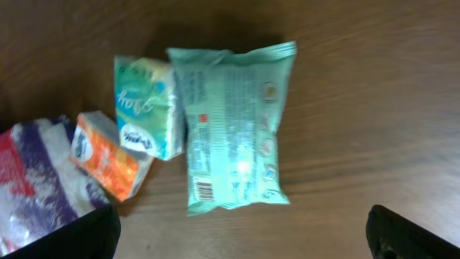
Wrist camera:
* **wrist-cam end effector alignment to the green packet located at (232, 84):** left 5 millimeters / up 33 millimeters
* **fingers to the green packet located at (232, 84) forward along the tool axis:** 78 millimeters
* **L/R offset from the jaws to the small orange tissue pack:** left 108 millimeters
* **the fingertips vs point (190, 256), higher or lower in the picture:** higher
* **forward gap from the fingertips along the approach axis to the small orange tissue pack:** 109 millimeters
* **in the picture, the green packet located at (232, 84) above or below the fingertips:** above
